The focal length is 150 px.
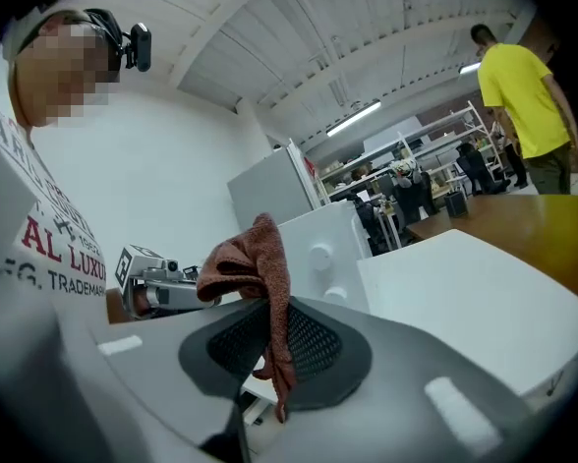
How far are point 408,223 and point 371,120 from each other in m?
2.794

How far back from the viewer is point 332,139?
3277mm

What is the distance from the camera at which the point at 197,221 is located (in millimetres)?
861

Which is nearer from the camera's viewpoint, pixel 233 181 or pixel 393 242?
pixel 233 181

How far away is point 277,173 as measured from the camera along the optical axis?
34.02 inches

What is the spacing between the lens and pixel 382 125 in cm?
270.3

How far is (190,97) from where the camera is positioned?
3.377 feet

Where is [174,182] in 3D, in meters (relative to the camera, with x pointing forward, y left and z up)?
(0.790, 0.749, 0.317)

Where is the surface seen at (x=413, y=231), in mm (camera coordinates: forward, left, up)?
(725, -720, -8)

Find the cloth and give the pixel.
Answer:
[254,265]

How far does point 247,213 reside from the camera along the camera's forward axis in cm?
97.3

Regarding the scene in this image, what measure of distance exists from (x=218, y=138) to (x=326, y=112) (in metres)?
2.408

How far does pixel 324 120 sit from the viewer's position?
270.1 centimetres

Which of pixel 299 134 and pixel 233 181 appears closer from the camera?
pixel 233 181

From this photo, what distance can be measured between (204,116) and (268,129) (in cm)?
81.2

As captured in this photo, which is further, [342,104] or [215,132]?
[342,104]

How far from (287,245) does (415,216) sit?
2068mm

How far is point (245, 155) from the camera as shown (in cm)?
148.6
